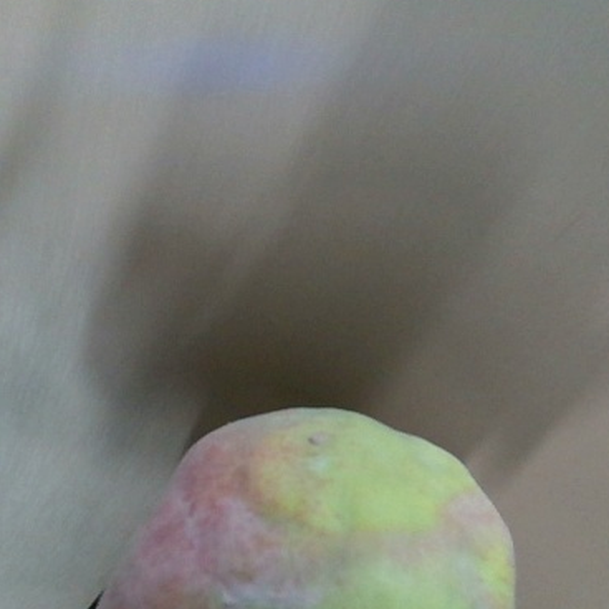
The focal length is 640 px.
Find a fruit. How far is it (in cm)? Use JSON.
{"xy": [311, 589], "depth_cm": 9.1}
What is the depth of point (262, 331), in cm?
14.7
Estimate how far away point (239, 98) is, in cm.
12.5
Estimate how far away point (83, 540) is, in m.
0.170
